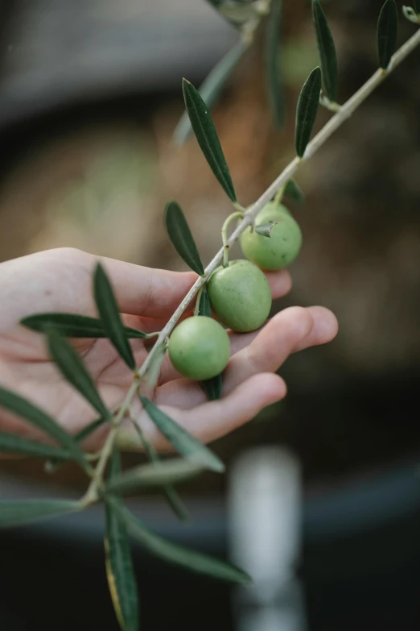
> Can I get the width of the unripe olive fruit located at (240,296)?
2.0 centimeters.
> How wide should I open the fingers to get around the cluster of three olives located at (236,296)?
2.2 centimeters.
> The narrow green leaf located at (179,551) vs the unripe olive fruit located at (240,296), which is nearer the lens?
The narrow green leaf.
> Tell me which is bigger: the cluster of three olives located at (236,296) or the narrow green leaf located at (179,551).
The cluster of three olives.
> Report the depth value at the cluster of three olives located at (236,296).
28.6 centimeters.
